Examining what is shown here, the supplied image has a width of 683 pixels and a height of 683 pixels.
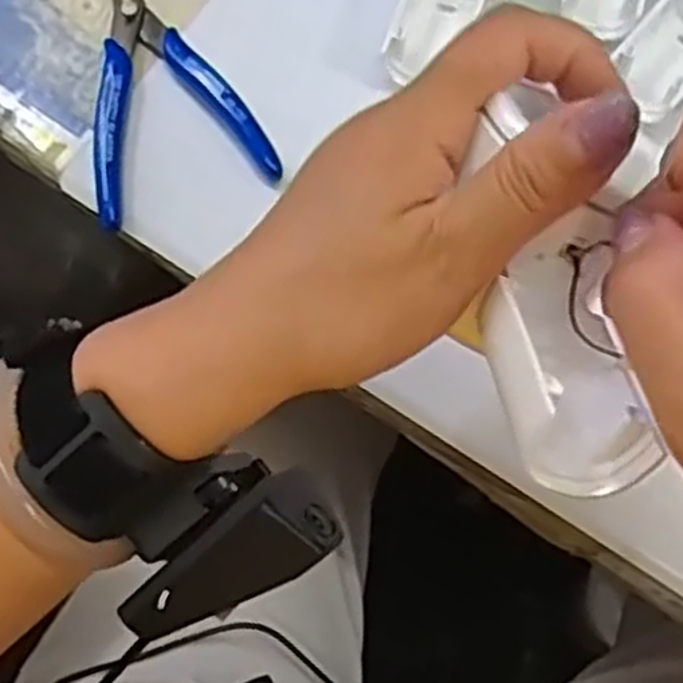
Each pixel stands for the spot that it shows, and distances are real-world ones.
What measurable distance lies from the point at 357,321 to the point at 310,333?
0.48 inches

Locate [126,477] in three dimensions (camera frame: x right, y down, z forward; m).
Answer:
(-0.058, 0.036, 0.243)

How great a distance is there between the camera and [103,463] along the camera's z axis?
0.242 meters

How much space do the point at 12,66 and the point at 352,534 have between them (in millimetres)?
337

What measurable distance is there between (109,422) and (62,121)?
0.227m

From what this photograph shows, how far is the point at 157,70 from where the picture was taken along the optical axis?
420mm

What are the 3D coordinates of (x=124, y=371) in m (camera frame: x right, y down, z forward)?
(-0.058, 0.008, 0.244)

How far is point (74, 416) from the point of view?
24.4 cm

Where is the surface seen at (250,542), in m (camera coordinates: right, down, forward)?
(-0.026, 0.058, 0.261)

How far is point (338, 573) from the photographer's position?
55.5 cm

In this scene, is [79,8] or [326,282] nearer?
[326,282]

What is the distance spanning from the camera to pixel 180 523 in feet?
0.861

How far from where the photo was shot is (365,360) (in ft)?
0.777

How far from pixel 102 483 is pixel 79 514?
1.4 centimetres

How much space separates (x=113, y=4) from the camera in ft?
1.421

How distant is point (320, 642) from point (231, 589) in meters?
0.281

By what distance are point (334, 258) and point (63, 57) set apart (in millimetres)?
263

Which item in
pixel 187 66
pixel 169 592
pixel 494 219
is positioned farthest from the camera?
pixel 187 66

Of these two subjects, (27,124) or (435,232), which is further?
(27,124)

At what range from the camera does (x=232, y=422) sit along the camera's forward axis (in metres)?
0.244

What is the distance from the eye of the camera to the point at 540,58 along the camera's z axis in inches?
9.66

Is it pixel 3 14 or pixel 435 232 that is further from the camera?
pixel 3 14

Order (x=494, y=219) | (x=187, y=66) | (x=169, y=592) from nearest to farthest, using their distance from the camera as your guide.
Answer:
1. (x=494, y=219)
2. (x=169, y=592)
3. (x=187, y=66)
